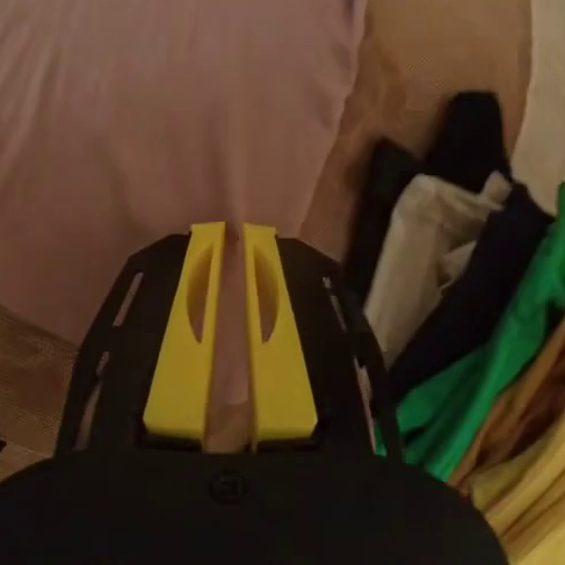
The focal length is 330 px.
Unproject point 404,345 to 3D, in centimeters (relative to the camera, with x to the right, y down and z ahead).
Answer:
(9.3, 4.8, 24.3)

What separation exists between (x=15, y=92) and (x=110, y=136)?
0.079 metres

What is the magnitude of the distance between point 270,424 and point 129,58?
8.49 inches

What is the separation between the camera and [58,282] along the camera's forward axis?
0.186 meters

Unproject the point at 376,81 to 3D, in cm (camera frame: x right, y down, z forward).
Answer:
(7.8, -14.8, 21.8)

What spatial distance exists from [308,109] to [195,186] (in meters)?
0.096

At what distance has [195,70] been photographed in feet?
0.576

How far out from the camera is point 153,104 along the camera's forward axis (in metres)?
0.174

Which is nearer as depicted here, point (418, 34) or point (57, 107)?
point (57, 107)

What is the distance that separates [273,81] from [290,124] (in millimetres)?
32

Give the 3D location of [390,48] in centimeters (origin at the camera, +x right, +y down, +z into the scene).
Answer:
(9.5, -18.0, 21.4)

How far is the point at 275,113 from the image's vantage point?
201mm

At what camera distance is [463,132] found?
227mm

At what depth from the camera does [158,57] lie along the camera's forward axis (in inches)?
6.53

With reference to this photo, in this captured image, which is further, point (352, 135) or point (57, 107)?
point (352, 135)

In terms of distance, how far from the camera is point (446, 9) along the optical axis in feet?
0.725

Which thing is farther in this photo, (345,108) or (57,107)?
(345,108)

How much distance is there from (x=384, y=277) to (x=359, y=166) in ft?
0.274

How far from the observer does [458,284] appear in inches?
8.10

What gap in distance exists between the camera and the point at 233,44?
17.8 cm

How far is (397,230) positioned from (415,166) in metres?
0.049
